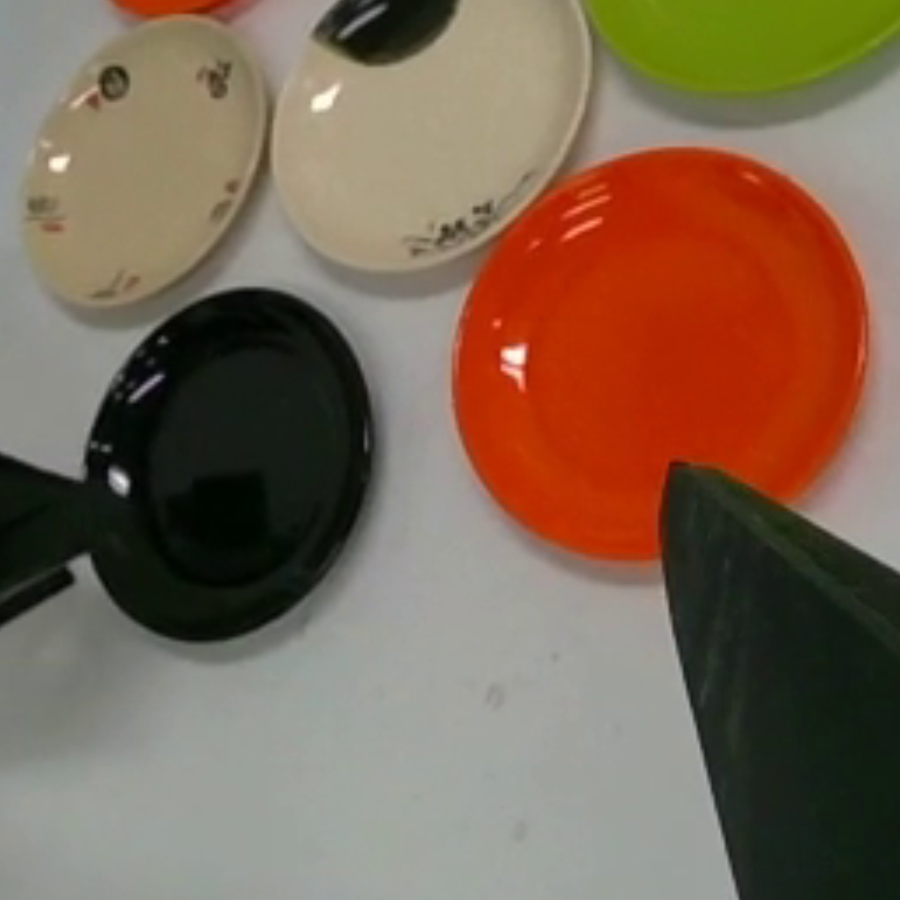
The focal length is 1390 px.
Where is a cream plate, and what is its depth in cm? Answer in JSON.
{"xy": [432, 103], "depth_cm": 58.1}
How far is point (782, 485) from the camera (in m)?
0.44
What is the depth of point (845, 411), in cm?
43.5
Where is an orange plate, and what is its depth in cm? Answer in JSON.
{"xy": [667, 313], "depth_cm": 48.6}
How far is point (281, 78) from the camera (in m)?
0.64
